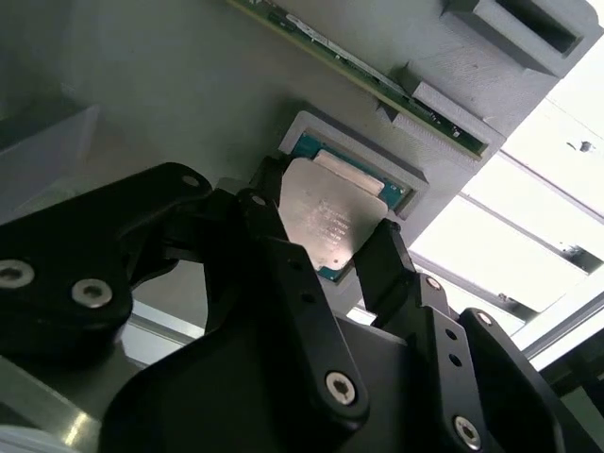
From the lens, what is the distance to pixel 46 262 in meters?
0.062

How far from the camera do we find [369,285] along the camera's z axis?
139 millimetres

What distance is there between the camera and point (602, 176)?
156 mm

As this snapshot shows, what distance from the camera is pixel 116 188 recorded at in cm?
8.7

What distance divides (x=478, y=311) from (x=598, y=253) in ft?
0.356

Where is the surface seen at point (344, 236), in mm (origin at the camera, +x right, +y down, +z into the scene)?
(18, 5, 149)

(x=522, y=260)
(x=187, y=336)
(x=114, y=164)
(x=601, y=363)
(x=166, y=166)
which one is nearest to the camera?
(x=166, y=166)

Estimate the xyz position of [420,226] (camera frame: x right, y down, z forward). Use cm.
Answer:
(5.2, 0.1, 16.3)

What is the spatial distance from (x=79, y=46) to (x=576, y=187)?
205mm

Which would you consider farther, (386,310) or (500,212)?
(500,212)

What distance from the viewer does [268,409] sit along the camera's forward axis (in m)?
0.062

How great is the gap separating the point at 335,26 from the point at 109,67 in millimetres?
83

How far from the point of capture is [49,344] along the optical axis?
0.182 ft

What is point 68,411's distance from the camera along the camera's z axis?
5.2 centimetres

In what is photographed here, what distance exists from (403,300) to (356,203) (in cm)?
4.2

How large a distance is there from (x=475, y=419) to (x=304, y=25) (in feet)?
0.389

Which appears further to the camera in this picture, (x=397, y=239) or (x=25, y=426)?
(x=397, y=239)

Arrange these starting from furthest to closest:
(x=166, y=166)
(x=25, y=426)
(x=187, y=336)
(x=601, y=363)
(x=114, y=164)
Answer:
1. (x=601, y=363)
2. (x=187, y=336)
3. (x=114, y=164)
4. (x=166, y=166)
5. (x=25, y=426)

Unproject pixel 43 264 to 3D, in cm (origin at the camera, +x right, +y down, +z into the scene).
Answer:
(-4.2, 0.7, 6.1)

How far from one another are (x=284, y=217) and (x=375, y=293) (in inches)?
1.74

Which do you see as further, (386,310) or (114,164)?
(114,164)

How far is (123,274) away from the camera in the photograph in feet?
0.221

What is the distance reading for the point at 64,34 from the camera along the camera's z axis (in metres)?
0.130
